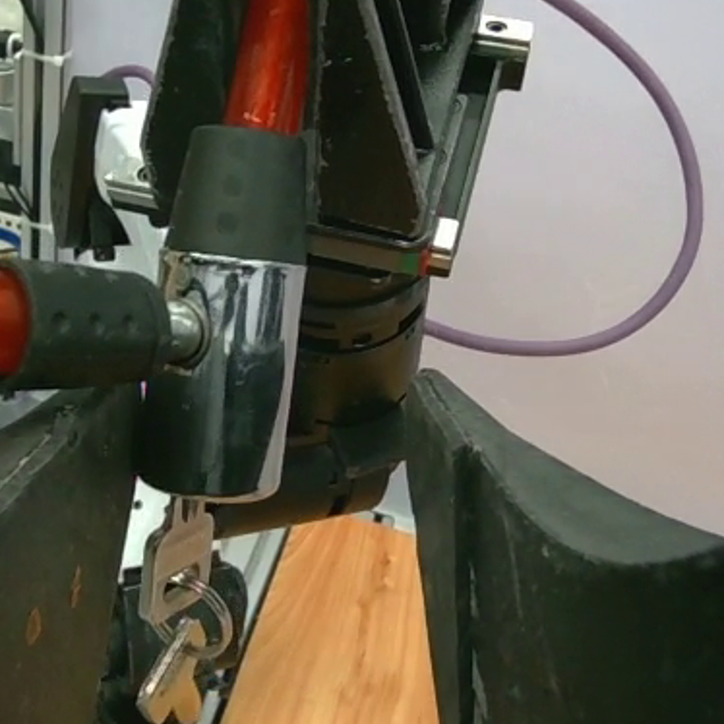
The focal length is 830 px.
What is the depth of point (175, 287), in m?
0.13
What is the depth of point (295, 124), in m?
0.14
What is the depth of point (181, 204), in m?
0.14
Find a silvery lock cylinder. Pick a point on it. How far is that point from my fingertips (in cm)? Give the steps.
Where the fingertips would meet: at (271, 378), depth ≈ 14.9 cm
Silvery lock cylinder: at (237, 239), depth ≈ 13.1 cm
Ahead = object depth - fingertip depth = 13.1 - 14.9 = -1.8 cm
Right of the fingertips ≈ -0.5 cm
Down from the fingertips ≈ -2.4 cm
Total distance = √(ahead² + right² + down²) = √((-1.8)² + (-0.5)² + (-2.4)²) = 3.0 cm
